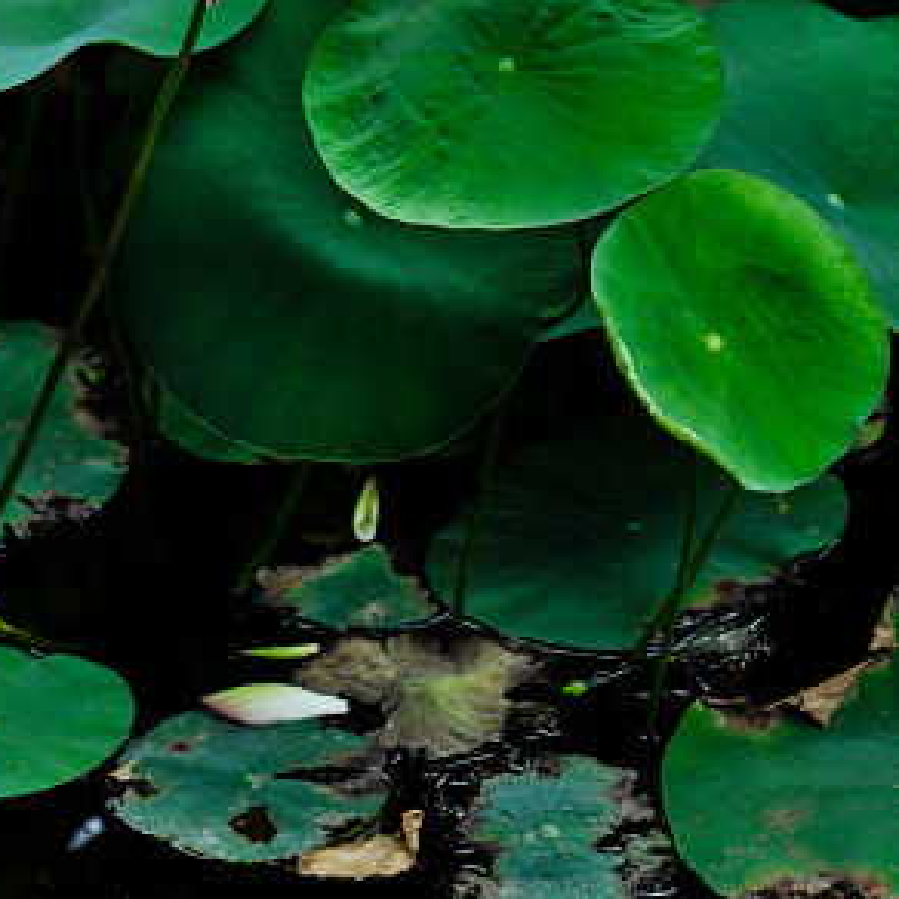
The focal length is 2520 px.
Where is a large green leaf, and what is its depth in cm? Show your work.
Position in the image: (315, 272)
Edges: (137, 118), (463, 426)
Span in pixels = √((463 - 137)² + (426 - 118)²) = 448 px
Real span ≈ 30.7 cm
Depth = focal length × real span / span in pixels = 2520 × 30.7 / 448 = 172.7 cm
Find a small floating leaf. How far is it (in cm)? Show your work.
Position in the image: (244, 786)
Edges: (121, 789), (380, 783)
Span in pixels = √((380 - 121)² + (789 - 783)²) = 259 px
Real span ≈ 16.4 cm
Depth = focal length × real span / span in pixels = 2520 × 16.4 / 259 = 159.6 cm
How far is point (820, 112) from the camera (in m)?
1.786
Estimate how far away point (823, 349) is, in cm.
155.3
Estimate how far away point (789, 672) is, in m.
1.711
